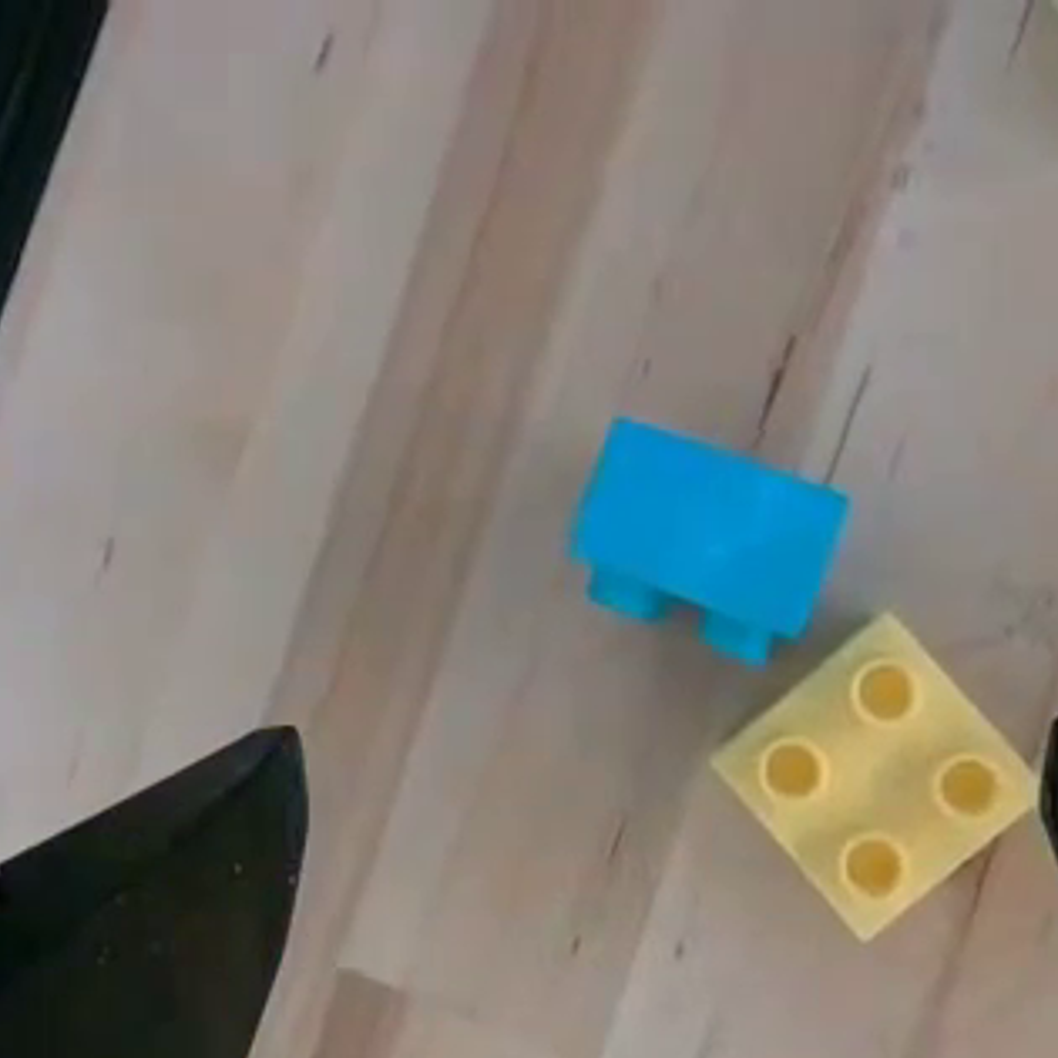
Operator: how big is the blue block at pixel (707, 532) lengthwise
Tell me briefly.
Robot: Roughly 3 centimeters at its longest.
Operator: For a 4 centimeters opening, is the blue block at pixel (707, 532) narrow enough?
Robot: Yes
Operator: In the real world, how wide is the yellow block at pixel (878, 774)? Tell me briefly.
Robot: 3 centimeters or so.
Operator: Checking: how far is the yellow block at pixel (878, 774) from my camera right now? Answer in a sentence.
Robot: It's roughly 15 centimeters from the lens.
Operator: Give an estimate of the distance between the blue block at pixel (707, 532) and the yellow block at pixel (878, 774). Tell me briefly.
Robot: Around 4 centimeters.
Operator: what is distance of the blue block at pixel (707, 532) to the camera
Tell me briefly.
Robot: 14 centimeters.
